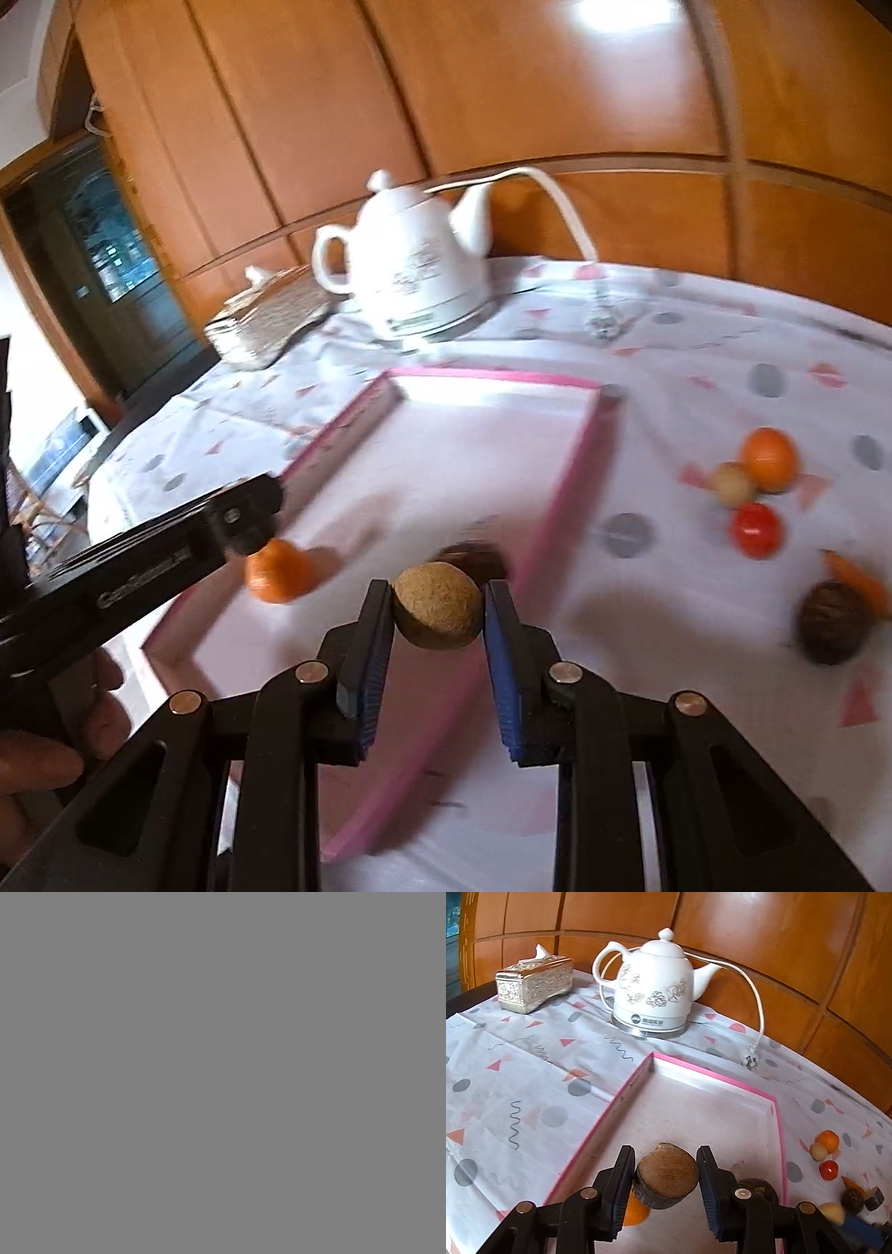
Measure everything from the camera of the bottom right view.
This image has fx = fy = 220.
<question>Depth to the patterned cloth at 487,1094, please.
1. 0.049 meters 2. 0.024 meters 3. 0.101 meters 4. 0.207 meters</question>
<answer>4. 0.207 meters</answer>
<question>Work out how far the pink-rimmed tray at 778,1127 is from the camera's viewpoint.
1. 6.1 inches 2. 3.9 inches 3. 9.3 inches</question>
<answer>3. 9.3 inches</answer>
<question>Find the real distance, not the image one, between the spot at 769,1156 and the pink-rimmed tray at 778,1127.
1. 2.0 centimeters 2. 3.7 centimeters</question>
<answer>2. 3.7 centimeters</answer>
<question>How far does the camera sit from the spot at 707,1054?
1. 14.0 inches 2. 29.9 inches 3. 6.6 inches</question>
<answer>1. 14.0 inches</answer>
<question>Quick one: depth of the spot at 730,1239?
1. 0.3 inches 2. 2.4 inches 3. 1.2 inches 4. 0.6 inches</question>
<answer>2. 2.4 inches</answer>
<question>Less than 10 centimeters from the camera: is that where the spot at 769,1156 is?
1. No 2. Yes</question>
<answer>1. No</answer>
